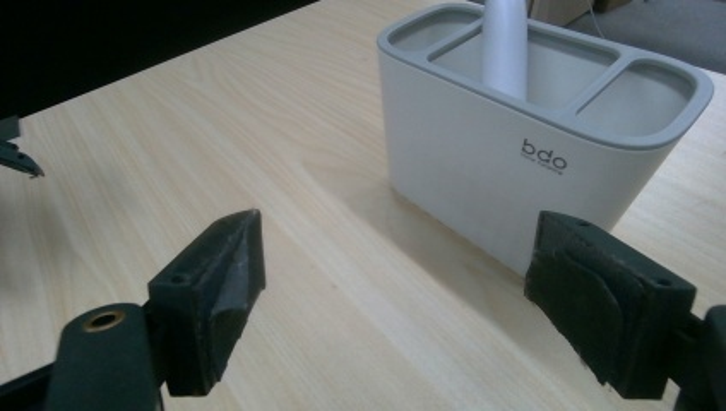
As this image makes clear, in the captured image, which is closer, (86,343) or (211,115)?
(86,343)

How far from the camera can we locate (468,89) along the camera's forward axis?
0.165 meters

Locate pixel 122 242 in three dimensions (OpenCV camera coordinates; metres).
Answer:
(-0.174, 0.027, 0.268)

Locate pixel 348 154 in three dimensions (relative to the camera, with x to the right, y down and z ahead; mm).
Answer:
(-12, -42, 310)

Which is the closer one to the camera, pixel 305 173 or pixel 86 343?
pixel 86 343

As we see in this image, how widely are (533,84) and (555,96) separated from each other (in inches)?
0.56

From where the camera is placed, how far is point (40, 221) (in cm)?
28.8

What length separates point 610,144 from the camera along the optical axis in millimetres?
134

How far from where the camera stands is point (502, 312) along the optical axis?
0.701 feet

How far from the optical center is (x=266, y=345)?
212 mm

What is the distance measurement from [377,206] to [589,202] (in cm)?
14.4

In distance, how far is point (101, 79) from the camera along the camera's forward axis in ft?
1.559

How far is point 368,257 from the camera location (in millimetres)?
244

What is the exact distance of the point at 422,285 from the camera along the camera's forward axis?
229 mm

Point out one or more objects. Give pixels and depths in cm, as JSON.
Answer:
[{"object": "holder", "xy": [514, 161], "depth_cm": 16.9}]

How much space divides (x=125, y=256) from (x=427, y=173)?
0.215 meters

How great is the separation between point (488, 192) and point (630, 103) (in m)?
0.076

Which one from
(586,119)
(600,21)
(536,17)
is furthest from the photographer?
(600,21)
